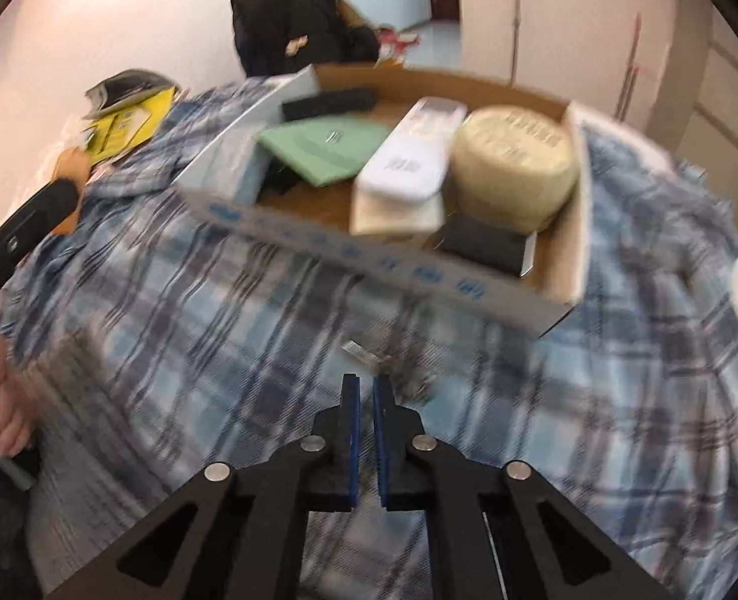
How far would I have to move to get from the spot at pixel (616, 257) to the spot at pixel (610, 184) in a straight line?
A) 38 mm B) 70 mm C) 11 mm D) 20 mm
B)
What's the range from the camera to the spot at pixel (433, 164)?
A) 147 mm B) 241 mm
A)
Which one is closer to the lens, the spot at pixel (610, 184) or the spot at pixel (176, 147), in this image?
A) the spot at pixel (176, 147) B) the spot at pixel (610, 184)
B)
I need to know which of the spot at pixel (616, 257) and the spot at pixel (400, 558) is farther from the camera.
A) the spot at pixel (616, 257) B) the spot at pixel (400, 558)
A)
